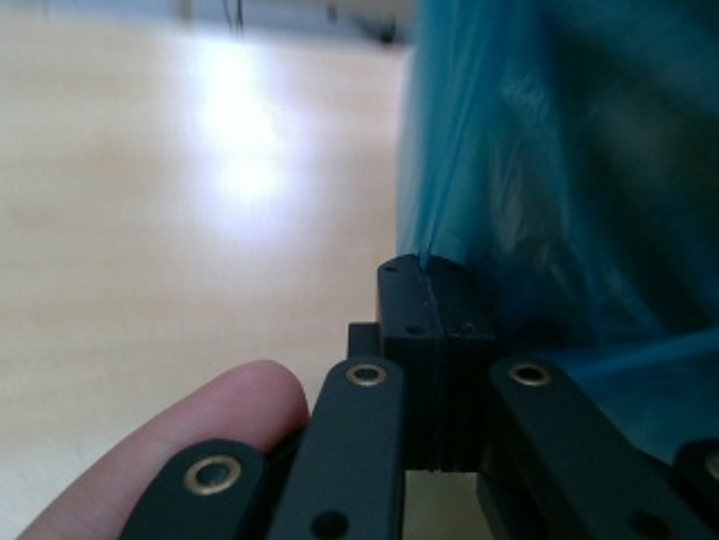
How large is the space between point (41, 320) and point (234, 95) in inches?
8.88

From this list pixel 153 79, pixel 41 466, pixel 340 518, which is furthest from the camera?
pixel 153 79

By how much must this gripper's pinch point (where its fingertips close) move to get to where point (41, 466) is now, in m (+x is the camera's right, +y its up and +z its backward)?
(-0.119, -0.058, -0.051)

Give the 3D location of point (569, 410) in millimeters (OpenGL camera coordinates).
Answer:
(28, -19, -64)

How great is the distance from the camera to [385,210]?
1.014ft

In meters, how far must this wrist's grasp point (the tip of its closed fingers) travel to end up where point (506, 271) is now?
0.036

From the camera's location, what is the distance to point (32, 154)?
0.269m

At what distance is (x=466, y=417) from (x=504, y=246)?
0.209 ft

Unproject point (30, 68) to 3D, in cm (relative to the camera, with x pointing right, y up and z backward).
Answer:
(-21.8, 13.3, -32.8)

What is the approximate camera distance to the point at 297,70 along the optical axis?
419 millimetres

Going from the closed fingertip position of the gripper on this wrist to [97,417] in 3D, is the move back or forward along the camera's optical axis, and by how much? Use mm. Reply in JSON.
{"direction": "forward", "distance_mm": 66}

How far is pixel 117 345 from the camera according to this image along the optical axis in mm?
201

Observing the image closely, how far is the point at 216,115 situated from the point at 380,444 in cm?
32.4

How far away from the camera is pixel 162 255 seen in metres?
0.240

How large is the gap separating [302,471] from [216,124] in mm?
315

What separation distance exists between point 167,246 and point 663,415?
0.219 meters

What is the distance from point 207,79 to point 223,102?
33 mm

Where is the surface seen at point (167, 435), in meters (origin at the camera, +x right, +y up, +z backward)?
(-0.025, -0.022, -0.065)

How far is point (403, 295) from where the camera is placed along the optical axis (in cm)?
9.9

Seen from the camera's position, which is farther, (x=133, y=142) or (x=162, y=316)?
(x=133, y=142)

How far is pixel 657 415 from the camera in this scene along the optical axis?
10.7cm

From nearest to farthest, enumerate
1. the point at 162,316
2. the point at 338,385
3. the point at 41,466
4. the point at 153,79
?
the point at 338,385 < the point at 41,466 < the point at 162,316 < the point at 153,79

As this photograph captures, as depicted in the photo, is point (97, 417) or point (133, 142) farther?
point (133, 142)

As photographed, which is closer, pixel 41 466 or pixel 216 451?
pixel 216 451

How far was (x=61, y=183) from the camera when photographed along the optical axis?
259 mm

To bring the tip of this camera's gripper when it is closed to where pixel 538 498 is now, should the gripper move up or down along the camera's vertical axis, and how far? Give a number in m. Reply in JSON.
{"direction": "down", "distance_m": 0.020}

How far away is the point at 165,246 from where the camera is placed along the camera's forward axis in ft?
0.802
